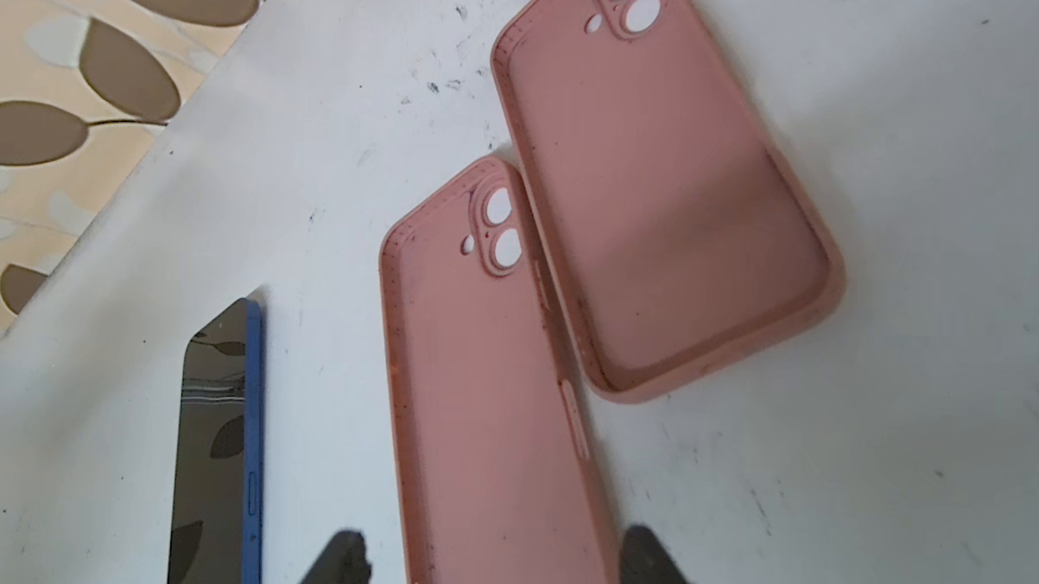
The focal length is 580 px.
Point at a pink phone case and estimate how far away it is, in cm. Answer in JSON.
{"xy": [691, 250], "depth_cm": 16.6}
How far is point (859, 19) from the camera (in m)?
0.159
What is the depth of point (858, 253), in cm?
14.3
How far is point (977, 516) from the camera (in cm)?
11.6
